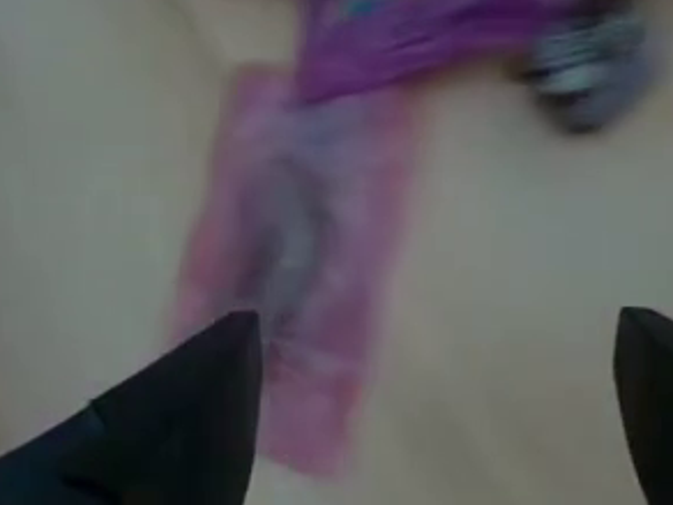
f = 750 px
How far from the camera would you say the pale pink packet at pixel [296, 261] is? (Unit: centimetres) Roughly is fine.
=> 22 centimetres
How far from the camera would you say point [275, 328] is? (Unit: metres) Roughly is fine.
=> 0.22 metres
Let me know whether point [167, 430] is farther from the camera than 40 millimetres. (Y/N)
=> Y
